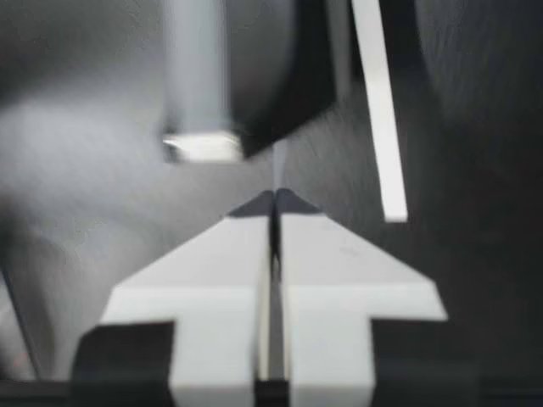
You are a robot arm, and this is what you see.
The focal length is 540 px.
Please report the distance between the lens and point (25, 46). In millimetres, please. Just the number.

297

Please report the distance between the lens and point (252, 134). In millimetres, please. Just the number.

151

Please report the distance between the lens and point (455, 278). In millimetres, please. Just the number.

199

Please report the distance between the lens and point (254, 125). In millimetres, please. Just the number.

151

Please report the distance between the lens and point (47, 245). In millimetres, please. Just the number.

351

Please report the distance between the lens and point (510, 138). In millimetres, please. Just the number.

171

